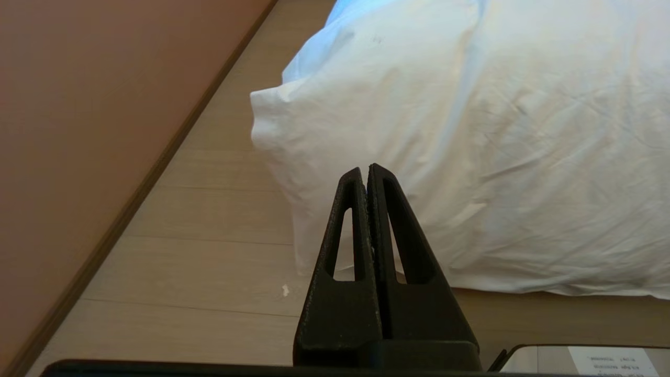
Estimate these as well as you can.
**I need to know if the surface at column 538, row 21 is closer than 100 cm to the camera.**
yes

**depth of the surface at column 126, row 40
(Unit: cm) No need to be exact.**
103

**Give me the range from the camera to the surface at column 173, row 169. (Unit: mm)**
1134

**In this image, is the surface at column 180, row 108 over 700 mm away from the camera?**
yes

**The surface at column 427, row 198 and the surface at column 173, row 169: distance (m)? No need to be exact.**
0.94

